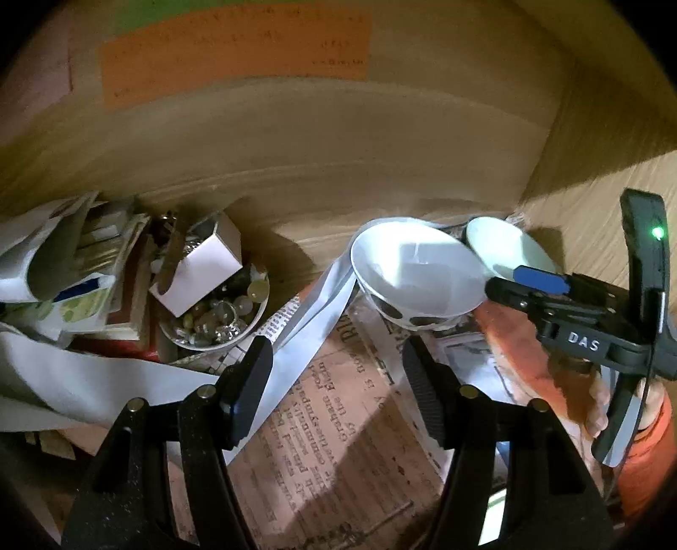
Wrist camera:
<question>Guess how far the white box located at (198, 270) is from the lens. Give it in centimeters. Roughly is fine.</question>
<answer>The white box located at (198, 270) sits about 17 centimeters away.</answer>
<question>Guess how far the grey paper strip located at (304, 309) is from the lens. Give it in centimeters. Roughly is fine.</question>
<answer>The grey paper strip located at (304, 309) sits about 20 centimeters away.</answer>
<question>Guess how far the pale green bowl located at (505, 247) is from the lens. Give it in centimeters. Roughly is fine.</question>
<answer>The pale green bowl located at (505, 247) sits about 30 centimeters away.</answer>
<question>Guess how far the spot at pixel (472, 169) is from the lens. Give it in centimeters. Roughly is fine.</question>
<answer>The spot at pixel (472, 169) sits about 32 centimeters away.</answer>
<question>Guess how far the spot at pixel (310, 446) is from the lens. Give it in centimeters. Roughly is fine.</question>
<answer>The spot at pixel (310, 446) sits about 14 centimeters away.</answer>
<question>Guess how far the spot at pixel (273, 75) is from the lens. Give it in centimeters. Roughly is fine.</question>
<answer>The spot at pixel (273, 75) sits about 16 centimeters away.</answer>
